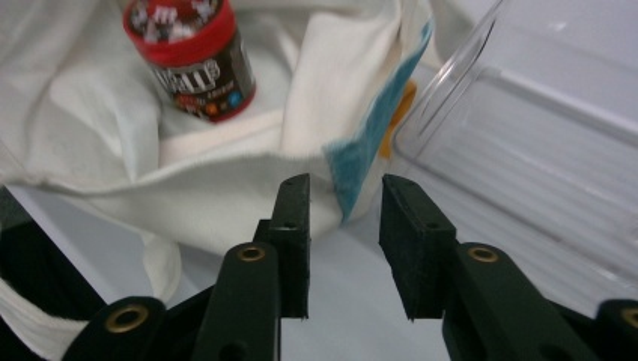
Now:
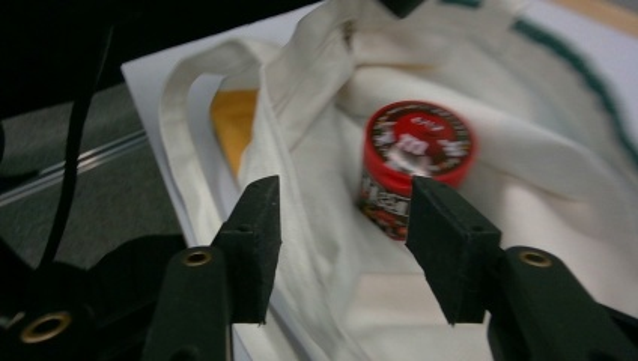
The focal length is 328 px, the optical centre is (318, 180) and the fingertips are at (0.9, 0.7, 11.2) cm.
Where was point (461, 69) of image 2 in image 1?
out of view
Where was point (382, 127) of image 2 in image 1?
[138, 6]
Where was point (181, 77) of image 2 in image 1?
out of view
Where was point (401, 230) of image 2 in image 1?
[208, 110]
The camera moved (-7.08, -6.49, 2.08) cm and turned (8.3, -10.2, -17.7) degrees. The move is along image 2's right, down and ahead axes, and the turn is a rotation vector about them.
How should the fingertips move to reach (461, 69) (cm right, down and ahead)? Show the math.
Match in image 1: out of view, so can't triangulate
Depth by eye ~ 27.3 cm
Right of the camera = (x - centre x) * depth / focal length = (461 - 318) * 27.3 / 328 = 11.9 cm
Down from the camera = (y - centre y) * depth / focal length = (69 - 180) * 27.3 / 328 = -9.2 cm
Offset = (right, down, depth) - fingertips = (11.9, -9.2, 27.3) - (0.9, 0.7, 11.2) = (11.0, -9.9, 16.1) cm
Between the fingers? no
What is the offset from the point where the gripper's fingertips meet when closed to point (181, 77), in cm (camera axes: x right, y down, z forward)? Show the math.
Match in image 1: out of view, so can't triangulate
Depth by eye ~ 27.0 cm
Right of the camera = (x - centre x) * depth / focal length = (181 - 318) * 27.0 / 328 = -11.3 cm
Down from the camera = (y - centre y) * depth / focal length = (77 - 180) * 27.0 / 328 = -8.5 cm
Offset = (right, down, depth) - fingertips = (-11.3, -8.5, 27.0) - (0.9, 0.7, 11.2) = (-12.2, -9.2, 15.8) cm
Between the fingers? no
